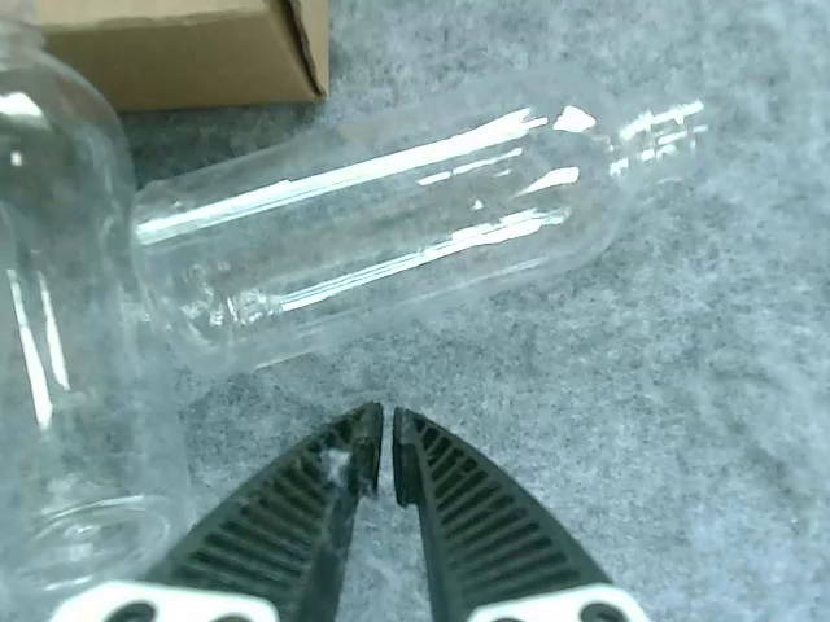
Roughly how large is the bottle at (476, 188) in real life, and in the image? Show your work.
Physical span ≈ 14.0 cm
Edges: (148, 293), (700, 118)
Apparent span = sqrt((700 - 148)^2 + (293 - 118)^2) = 579 px
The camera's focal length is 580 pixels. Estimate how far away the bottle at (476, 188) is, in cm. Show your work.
Depth = focal length * physical span / apparent span = 580 * 14.0 / 579 = 14.0 cm
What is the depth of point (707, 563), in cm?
12.9
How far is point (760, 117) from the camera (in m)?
0.14
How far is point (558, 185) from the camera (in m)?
0.14
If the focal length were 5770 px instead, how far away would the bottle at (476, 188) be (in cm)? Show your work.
Depth = focal length * physical span / apparent span = 5770 * 14.0 / 579 = 139.5 cm
